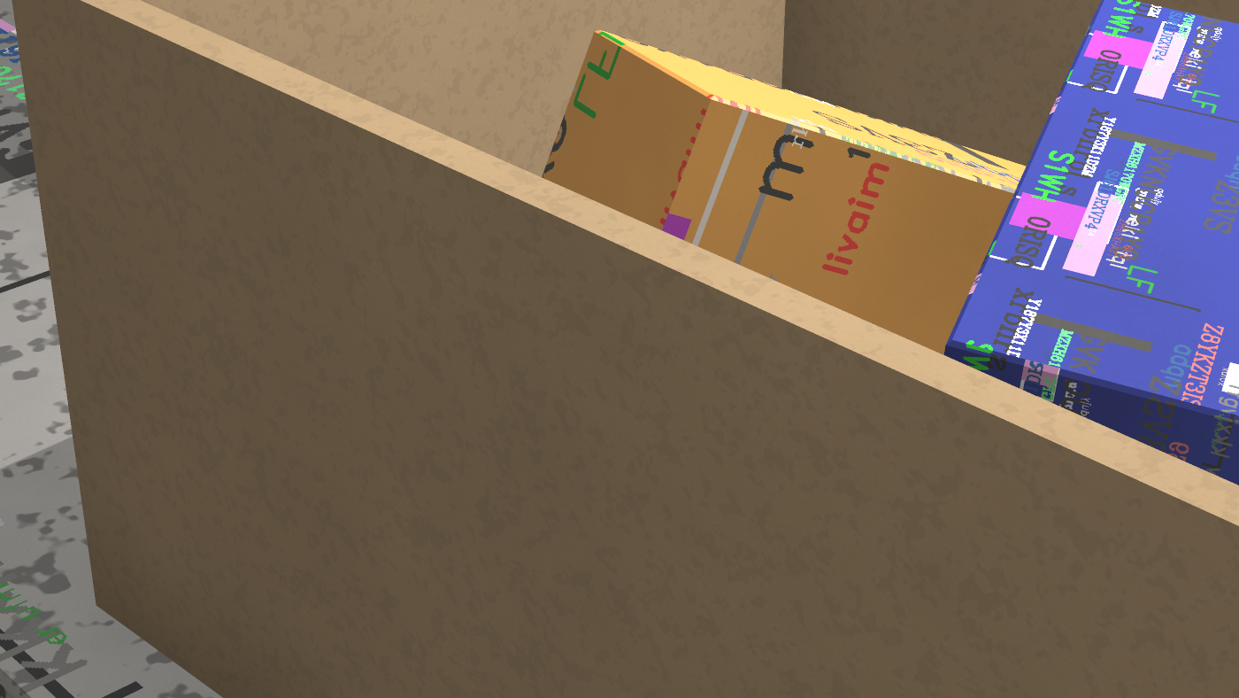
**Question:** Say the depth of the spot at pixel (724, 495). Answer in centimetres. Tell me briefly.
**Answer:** 38.3 cm or so.

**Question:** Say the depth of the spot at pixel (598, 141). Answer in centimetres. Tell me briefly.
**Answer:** 50.4 cm or so.

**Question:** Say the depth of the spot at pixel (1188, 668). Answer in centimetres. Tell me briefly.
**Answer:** 32.4 cm or so.

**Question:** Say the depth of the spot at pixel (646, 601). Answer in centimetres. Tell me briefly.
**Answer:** 40.9 cm or so.

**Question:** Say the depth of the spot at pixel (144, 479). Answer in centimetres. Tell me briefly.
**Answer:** 53.1 cm or so.

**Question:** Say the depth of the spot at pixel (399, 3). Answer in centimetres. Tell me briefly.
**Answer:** 56.5 cm or so.

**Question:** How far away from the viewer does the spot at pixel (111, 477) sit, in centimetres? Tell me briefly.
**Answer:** Roughly 54.3 cm from the viewpoint.

